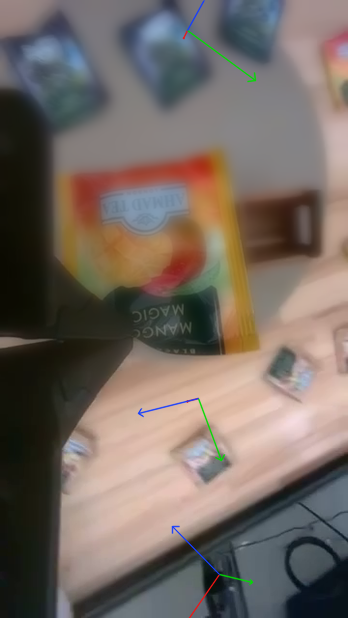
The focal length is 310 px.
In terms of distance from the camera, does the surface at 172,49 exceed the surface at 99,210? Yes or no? Yes
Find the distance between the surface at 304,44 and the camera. 35.0 centimetres
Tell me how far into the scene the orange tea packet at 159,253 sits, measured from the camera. 11.1 centimetres
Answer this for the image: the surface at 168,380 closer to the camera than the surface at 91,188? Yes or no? No
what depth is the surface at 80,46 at 27.0 centimetres
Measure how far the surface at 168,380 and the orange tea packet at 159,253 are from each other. 28.1 centimetres
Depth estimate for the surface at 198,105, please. 32.3 centimetres
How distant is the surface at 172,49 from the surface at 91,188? 27.5 centimetres
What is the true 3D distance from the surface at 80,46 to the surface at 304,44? 25.2 centimetres
